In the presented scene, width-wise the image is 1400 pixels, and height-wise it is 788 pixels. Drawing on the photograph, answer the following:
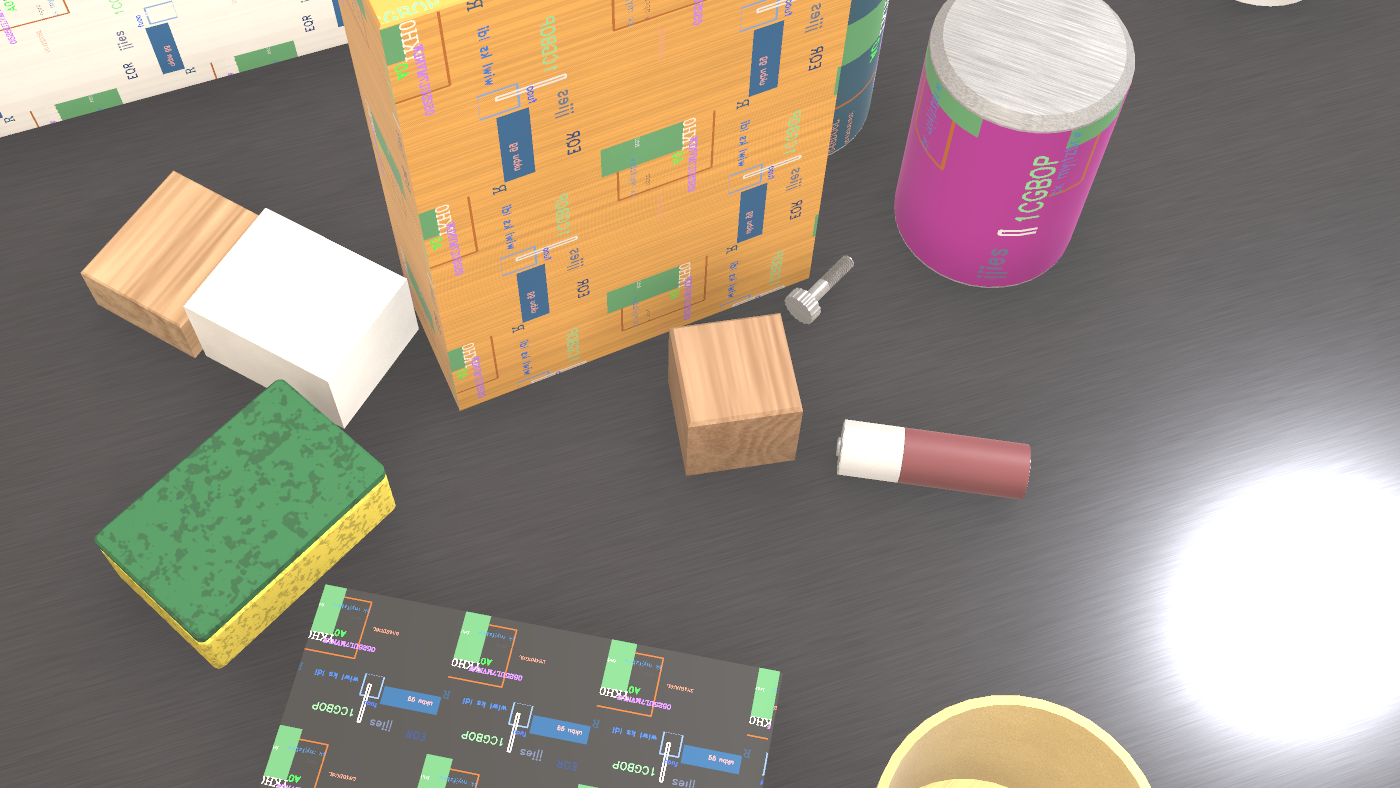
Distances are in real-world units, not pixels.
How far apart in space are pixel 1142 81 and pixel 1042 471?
201mm

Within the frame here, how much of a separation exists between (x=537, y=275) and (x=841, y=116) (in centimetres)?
16.6

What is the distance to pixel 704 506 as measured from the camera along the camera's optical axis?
0.630 meters

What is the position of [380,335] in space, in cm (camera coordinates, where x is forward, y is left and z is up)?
(63.2, 12.1, 2.2)

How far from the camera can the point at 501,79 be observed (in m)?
0.493

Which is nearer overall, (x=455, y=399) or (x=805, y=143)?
(x=805, y=143)

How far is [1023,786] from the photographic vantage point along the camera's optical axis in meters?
0.569

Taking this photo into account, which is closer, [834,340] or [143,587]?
[143,587]

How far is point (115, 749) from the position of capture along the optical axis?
1.901 feet

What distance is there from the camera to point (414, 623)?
1.875 feet

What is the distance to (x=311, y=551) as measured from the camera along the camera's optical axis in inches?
23.26

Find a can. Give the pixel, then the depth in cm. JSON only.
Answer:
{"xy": [1009, 134], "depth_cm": 59.0}

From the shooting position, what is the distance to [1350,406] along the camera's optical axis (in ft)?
2.158

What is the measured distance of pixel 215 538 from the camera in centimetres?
58.2

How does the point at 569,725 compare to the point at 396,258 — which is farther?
the point at 396,258

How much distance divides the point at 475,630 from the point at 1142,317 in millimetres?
297

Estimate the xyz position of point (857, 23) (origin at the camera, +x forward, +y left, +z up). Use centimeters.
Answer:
(63.6, -6.0, 14.1)

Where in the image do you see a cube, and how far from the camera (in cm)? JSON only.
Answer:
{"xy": [734, 394], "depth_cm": 60.5}

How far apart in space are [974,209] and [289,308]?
0.259m
